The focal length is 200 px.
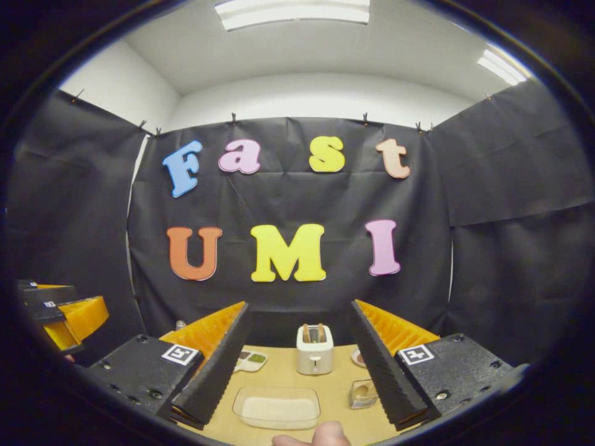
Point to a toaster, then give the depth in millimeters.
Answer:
[314, 350], 508 millimeters

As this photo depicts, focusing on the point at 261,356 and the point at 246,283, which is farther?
the point at 246,283

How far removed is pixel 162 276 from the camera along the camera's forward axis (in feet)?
2.665

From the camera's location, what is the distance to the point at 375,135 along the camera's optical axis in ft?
3.651

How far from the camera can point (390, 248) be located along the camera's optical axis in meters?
0.923

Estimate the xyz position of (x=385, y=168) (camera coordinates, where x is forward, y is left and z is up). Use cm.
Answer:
(103.6, -51.3, 36.4)

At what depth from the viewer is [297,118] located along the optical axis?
3.578ft

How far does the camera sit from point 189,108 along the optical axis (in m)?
1.266

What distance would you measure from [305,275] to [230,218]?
0.481m

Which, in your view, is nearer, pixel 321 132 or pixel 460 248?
pixel 460 248

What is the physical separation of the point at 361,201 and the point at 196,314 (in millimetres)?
1077

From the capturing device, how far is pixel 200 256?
2.915 ft

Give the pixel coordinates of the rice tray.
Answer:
(276, 407)

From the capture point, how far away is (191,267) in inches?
34.01

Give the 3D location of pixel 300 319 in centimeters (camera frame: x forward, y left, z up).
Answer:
(83.4, -1.3, -51.3)

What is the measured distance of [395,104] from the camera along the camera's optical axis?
4.190 feet

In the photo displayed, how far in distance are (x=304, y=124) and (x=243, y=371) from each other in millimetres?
1437

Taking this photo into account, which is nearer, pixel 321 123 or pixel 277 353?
pixel 277 353

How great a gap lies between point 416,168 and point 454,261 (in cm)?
67.7
